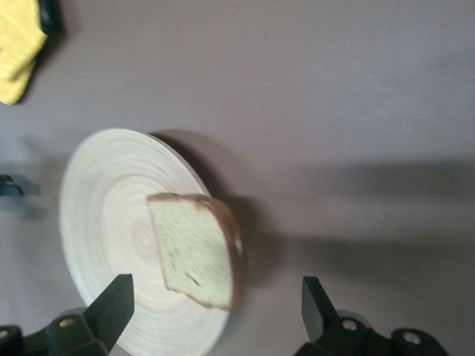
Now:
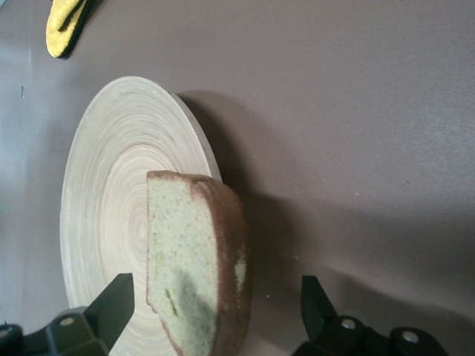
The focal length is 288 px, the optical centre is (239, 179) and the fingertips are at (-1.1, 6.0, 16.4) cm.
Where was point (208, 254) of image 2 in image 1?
[219, 241]
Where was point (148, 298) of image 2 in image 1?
[168, 285]
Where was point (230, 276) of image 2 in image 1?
[233, 250]
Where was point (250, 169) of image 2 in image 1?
[221, 181]
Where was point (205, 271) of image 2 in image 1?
[218, 251]
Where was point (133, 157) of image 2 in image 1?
[125, 186]
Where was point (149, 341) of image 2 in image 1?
[172, 317]
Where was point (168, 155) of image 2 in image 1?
[160, 181]
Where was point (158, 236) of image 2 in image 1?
[170, 240]
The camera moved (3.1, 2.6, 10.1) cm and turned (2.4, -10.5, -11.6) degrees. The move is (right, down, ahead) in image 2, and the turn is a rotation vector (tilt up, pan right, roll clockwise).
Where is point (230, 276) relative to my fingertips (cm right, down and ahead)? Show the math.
Match in image 1: (233, 250)
Lens distortion: small
Corrected for the turn = (233, 250) rotated by (-2.4, 10.5, 11.6) degrees = (270, 266)
Disparity in x = 270 - 230 = 40 px
Pixels from centre = 270 - 239 = 31 px
Depth = (focal length × move right - pixels from centre × move ahead) / disparity = (288 × 3.1 - 31 × 10.1) / 40 = (892.8 - 313.1) / 40 = 579.7 / 40 = 14.5 cm
Right of the camera = (x - centre x) × depth / focal length = (230 - 239) × 14.5 / 288 = -0.5 cm
Down from the camera = (y - centre y) × depth / focal length = (276 - 179) × 14.5 / 288 = 4.9 cm
From the fingertips = (right, down, depth) - fingertips = (-0.5, 4.9, 14.5) - (-1.1, 6.0, 16.4) = (0.6, -1.1, -1.9) cm
Between the fingers? maybe
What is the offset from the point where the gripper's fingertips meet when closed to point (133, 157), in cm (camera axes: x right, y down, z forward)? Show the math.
Match in image 1: (125, 186)
Lens distortion: small
Corrected for the turn = (125, 186) rotated by (-2.4, 10.5, 11.6) degrees = (182, 181)
Disparity in x = 182 - 133 = 49 px
Pixels from centre = 182 - 239 = -57 px
Depth = (focal length × move right - pixels from centre × move ahead) / disparity = (288 × 3.1 - (-57) × 10.1) / 49 = (892.8 - (-575.7)) / 49 = 1468.5 / 49 = 30.0 cm
Right of the camera = (x - centre x) × depth / focal length = (133 - 239) × 30.0 / 288 = -11.0 cm
Down from the camera = (y - centre y) × depth / focal length = (157 - 179) × 30.0 / 288 = -2.3 cm
From the fingertips = (right, down, depth) - fingertips = (-11.0, -2.3, 30.0) - (-1.1, 6.0, 16.4) = (-9.9, -8.3, 13.6) cm
Between the fingers? no
